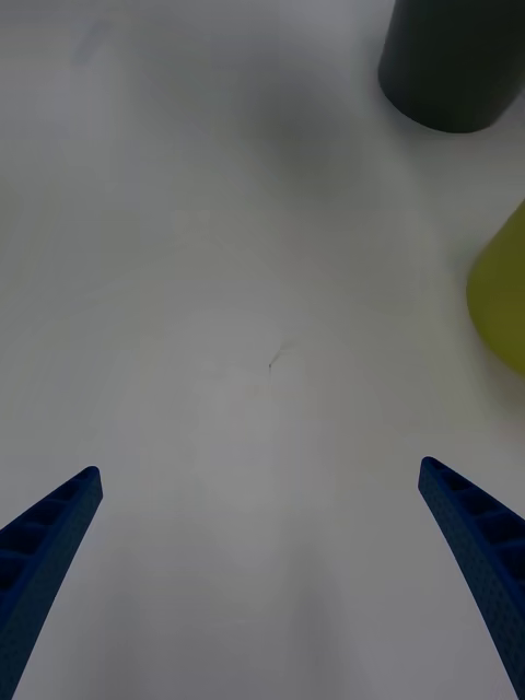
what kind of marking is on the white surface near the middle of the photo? a small thin dark scratch or smudge
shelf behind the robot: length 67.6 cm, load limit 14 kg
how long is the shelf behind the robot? 67.6 cm
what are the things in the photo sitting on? a plain white surface
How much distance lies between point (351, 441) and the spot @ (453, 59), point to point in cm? 38.9 centimeters
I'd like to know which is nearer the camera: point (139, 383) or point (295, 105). point (139, 383)
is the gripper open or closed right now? open
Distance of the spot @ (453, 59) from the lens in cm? 42.1 centimeters
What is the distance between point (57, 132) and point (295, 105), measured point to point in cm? 25.3 centimeters
